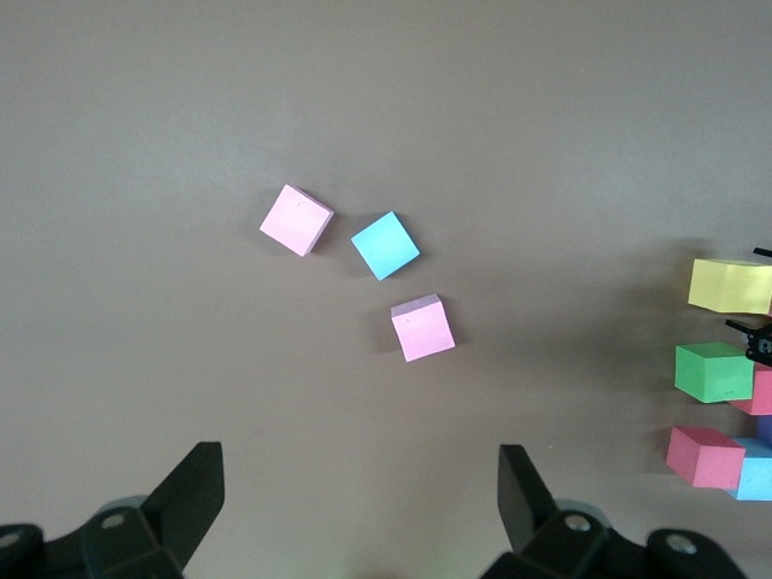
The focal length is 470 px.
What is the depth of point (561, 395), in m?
0.650
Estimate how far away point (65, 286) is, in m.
0.616
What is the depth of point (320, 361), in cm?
63.8
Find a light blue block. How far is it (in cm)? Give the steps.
Pixel: (754, 487)
Opposite edges: (749, 438), (749, 499)
Apparent size = 499 - 438 = 61 px
Real size ≈ 8.4 cm
Depth = focal length × real size / apparent size = 470 × 8.4 / 61 = 64.7 cm
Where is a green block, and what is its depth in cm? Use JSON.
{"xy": [714, 370], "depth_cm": 58.0}
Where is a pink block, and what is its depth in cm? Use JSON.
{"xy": [706, 457], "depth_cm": 60.6}
